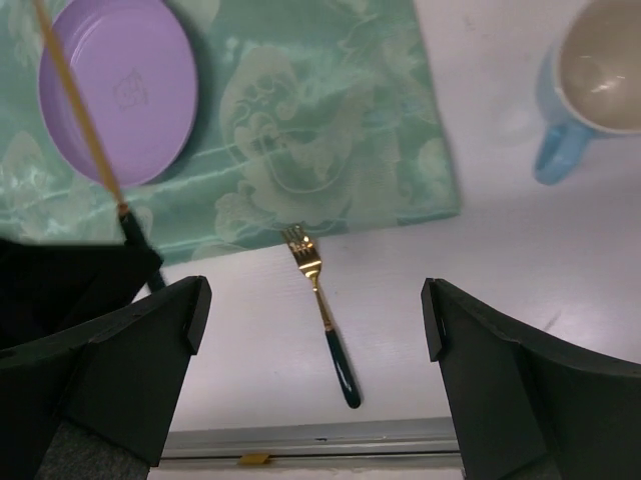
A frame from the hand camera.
Which half, bottom or top, does the light blue cup occupy after the frame is given a three-quarter turn anticlockwise?
Bottom
In pixel coordinates where y counts downward from the top row, which of the dark green handle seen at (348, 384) or the light blue cup has the larger y value?
The dark green handle
Which side should I shove the light blue cup from, left or right, so it slides out of the frame across the closer side edge?
Left
If the goal is to get the purple plate seen at (127, 52) farther from the photo's vertical midline, should I tap its right or left side?
Right
Plotting raw top-origin pixel (x, y) centers on a standard y-up chart, which point sits nearer the chart's bottom, the light blue cup or the dark green handle?
The light blue cup
